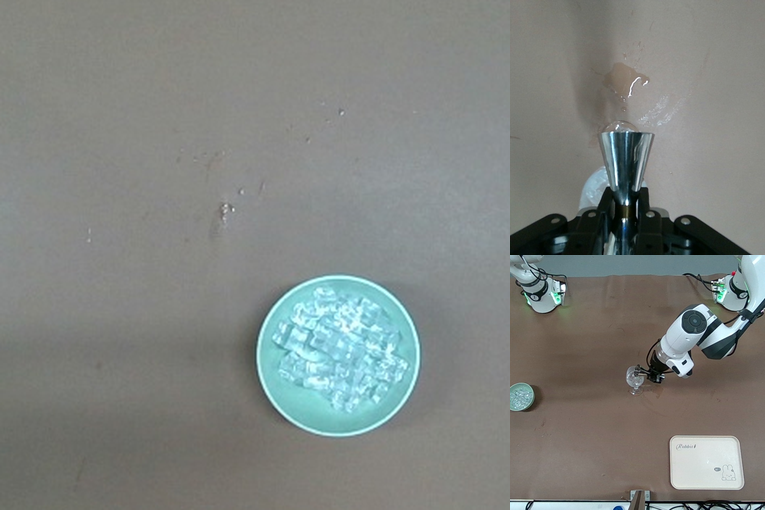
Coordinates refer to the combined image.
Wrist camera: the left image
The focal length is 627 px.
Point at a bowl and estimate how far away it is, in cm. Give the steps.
Position in the image: (277, 388)
Endpoints: (257, 355), (420, 355)
Apparent span = 420 - 257 = 163 px
True span ~ 13.9 cm
Depth = focal length * true span / apparent span = 627 * 13.9 / 163 = 53.5 cm
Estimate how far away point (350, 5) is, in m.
0.536
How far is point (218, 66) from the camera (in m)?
0.544
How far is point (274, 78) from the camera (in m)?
0.544
